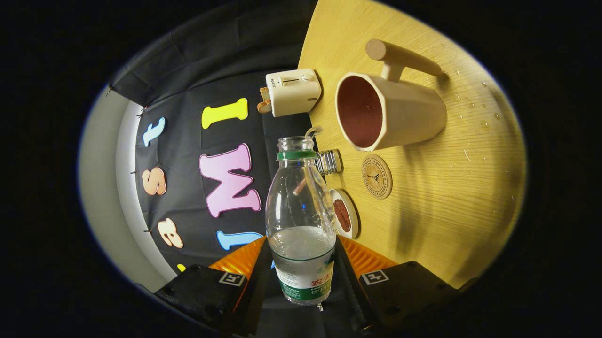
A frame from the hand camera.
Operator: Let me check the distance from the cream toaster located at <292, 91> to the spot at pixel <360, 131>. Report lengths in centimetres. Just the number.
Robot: 32.8
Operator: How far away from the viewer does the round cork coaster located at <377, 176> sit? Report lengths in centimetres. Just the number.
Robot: 27.3
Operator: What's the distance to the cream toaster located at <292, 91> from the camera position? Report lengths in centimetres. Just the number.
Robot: 38.0
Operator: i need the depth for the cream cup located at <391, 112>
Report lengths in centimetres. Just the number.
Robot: 8.7
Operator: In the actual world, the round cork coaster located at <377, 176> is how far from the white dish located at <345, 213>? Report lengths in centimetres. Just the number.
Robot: 19.3
